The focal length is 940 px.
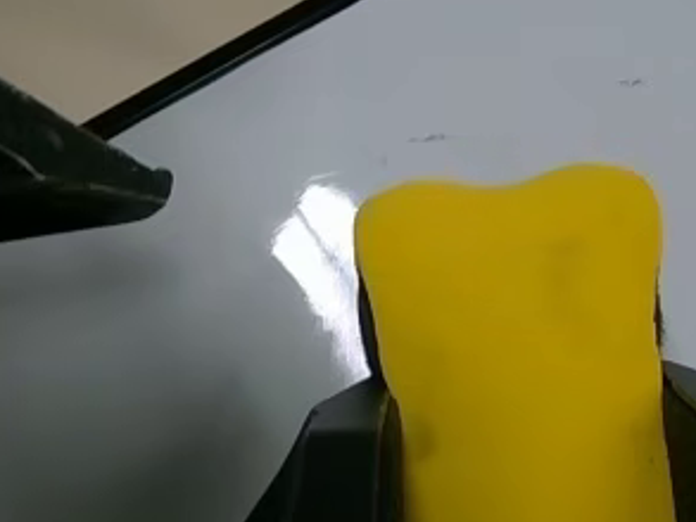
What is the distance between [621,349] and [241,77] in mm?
69

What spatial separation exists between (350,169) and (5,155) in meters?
0.052

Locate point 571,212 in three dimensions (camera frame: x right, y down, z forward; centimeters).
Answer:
(2.5, -0.5, 10.2)

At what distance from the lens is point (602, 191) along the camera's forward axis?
0.341 feet

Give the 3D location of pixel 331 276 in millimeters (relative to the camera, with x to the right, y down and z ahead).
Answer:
(-2, 2, 121)

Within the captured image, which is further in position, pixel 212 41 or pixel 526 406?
pixel 212 41

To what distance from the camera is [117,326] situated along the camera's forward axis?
0.118 m

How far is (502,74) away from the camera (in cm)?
13.3

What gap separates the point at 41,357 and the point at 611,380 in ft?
0.224

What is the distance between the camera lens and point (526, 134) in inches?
5.06

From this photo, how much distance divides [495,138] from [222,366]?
0.048 metres

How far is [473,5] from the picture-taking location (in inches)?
5.46

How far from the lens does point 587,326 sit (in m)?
0.093

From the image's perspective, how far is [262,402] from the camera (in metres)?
0.115

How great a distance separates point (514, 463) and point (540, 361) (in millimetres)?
11

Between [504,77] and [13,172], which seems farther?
[504,77]

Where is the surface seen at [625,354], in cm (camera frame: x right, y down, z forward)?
(2.8, 0.9, 9.2)

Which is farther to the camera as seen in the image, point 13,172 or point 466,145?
point 466,145

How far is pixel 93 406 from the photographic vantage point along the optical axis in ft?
0.372

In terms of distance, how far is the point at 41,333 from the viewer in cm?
11.8

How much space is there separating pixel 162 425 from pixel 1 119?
4.2cm
